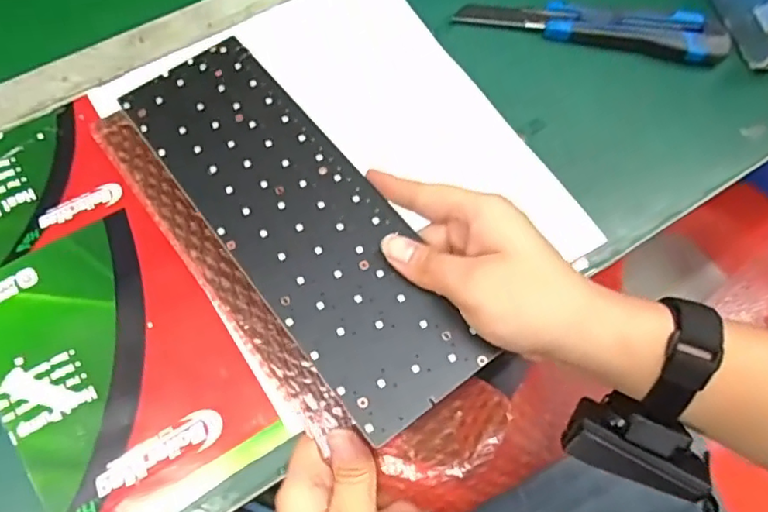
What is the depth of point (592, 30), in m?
0.465
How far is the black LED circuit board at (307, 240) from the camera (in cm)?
35.9
